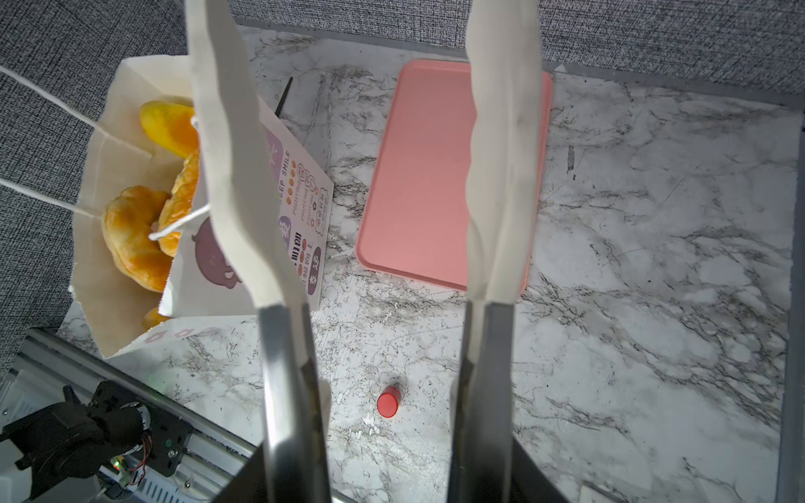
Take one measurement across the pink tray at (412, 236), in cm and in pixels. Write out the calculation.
True span: about 39.0 cm
Edges: (410, 278), (425, 60)
Span in pixels = sqrt((425 - 410)^2 + (278 - 60)^2) = 219 px
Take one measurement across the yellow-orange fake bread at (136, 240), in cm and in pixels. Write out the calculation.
True span: about 8.8 cm
Edges: (133, 186), (139, 284)
Span in pixels = sqrt((139 - 133)^2 + (284 - 186)^2) = 98 px
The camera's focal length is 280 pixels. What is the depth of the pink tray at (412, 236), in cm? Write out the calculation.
Distance from the camera = focal length * true span / span in pixels = 280 * 39.0 / 219 = 49.9 cm
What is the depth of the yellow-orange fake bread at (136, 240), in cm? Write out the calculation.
Distance from the camera = focal length * true span / span in pixels = 280 * 8.8 / 98 = 25.1 cm
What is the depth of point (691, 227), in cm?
40.4
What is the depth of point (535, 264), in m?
0.43
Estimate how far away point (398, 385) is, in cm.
42.1
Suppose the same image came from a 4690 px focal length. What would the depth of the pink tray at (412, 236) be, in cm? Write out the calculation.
Distance from the camera = focal length * true span / span in pixels = 4690 * 39.0 / 219 = 835.2 cm
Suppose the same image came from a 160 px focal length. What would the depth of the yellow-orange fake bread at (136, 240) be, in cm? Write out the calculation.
Distance from the camera = focal length * true span / span in pixels = 160 * 8.8 / 98 = 14.4 cm
